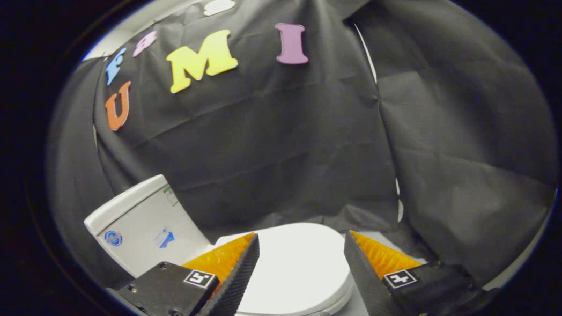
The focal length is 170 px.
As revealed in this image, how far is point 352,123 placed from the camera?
0.836 m

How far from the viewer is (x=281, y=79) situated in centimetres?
80.9

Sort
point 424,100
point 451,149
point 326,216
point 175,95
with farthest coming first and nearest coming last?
point 326,216
point 175,95
point 424,100
point 451,149

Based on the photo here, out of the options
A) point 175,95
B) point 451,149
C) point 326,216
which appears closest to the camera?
point 451,149

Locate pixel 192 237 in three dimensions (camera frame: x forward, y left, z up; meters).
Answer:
(0.476, 0.317, -0.303)

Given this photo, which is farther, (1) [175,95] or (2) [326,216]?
(2) [326,216]

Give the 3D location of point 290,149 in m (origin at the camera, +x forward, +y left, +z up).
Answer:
(0.957, -0.054, 0.051)

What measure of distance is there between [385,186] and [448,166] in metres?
0.509

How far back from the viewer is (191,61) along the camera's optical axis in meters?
0.700

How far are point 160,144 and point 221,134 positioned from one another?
433 mm

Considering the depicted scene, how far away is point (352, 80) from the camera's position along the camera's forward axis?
2.449ft

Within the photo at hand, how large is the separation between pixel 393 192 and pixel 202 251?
1.011 metres

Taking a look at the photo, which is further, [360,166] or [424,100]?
[360,166]

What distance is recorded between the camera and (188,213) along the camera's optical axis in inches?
41.20

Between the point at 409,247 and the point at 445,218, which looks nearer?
the point at 445,218

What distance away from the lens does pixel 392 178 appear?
0.795 metres

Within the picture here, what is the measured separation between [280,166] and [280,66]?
634 mm

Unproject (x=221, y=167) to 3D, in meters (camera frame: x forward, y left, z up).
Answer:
(0.962, 0.346, -0.056)

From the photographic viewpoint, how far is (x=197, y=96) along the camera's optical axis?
0.797m

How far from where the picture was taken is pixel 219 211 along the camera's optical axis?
1.064 meters

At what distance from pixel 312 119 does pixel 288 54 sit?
436mm

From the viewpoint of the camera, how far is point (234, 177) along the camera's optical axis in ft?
3.247

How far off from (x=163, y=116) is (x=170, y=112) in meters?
0.063
